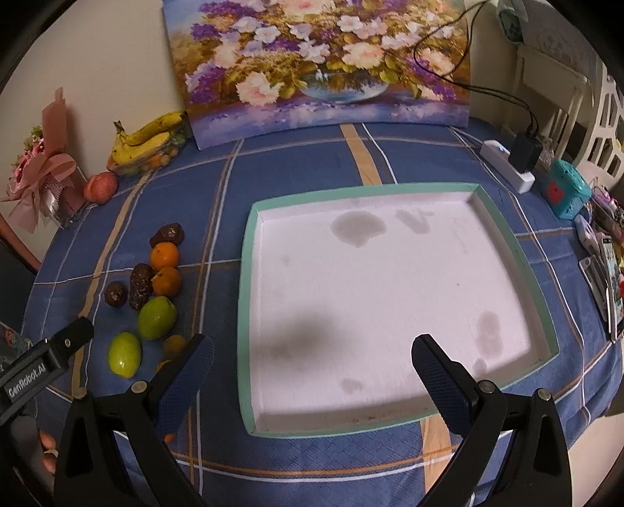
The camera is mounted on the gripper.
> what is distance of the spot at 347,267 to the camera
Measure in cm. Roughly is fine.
24 centimeters.
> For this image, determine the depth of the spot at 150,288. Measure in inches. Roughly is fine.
9 inches.
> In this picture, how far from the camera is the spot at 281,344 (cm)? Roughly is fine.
20 centimeters.
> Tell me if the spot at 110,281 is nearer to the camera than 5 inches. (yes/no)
No.
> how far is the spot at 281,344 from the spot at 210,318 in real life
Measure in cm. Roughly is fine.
8 centimeters.
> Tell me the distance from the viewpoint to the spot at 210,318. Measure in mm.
224 millimeters.
